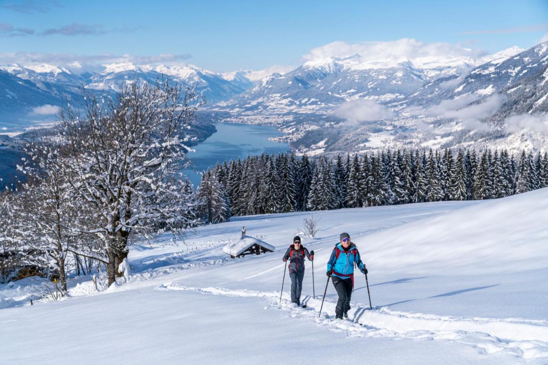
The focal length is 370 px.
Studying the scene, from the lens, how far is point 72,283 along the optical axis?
28703mm

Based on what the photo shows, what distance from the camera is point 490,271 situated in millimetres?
9930

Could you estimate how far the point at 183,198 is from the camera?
64.1 feet

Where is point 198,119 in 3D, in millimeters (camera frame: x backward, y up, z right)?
(-21984, 3710, -4464)

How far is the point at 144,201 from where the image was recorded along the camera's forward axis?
1948 cm

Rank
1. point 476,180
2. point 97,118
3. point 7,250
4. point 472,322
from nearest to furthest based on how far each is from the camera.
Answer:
point 472,322, point 97,118, point 7,250, point 476,180

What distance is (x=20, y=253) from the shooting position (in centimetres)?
2934

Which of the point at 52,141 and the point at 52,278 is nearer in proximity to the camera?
the point at 52,141

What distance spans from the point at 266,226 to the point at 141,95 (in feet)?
83.0

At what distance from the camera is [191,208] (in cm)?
2000

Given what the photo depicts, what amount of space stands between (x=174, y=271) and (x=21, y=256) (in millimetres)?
17752

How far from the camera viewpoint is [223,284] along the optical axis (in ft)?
50.9

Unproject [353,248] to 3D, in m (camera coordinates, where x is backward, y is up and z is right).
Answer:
(-8.00, -1.42, 1.70)

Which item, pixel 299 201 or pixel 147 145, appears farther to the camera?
pixel 299 201

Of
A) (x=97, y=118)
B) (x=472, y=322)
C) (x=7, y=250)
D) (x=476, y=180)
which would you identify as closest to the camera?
(x=472, y=322)

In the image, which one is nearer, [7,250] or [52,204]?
[52,204]

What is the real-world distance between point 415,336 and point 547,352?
1806mm

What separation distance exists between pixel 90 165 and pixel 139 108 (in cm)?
365

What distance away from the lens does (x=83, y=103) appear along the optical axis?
18594 millimetres

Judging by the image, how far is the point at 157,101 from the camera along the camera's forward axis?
18.8m

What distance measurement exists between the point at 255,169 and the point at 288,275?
52.8m

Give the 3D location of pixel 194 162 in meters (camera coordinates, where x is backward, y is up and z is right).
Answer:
(-21.45, 1.14, -4.55)

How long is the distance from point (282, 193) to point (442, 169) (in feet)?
100.0
